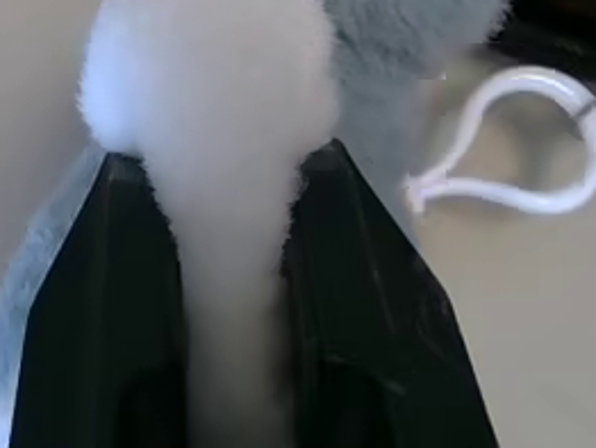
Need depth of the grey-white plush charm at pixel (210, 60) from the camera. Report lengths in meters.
Roughly 0.110 meters.
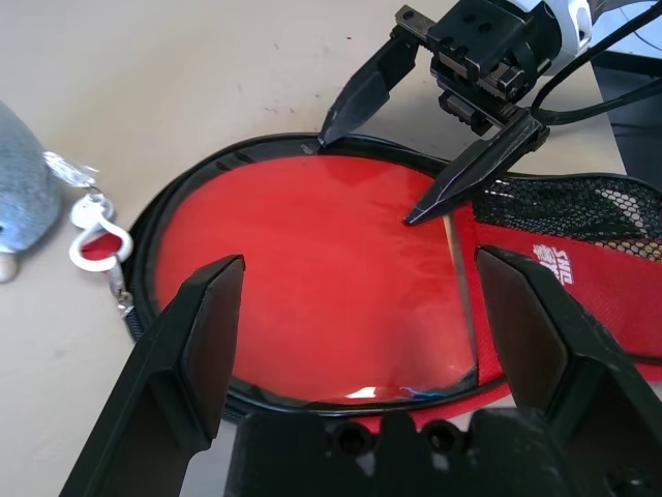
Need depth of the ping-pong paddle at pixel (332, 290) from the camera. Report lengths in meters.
Roughly 0.199 meters.
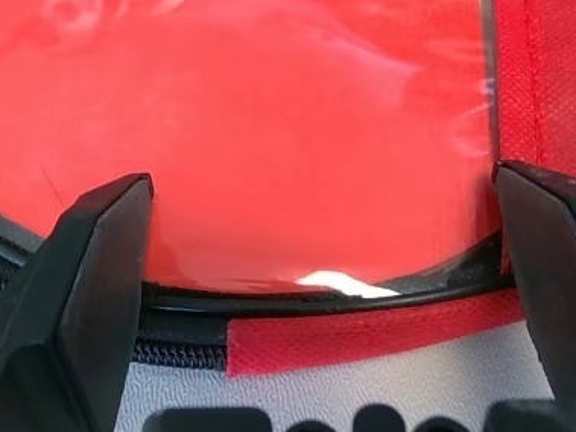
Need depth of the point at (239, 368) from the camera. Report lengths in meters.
Roughly 0.116 meters.
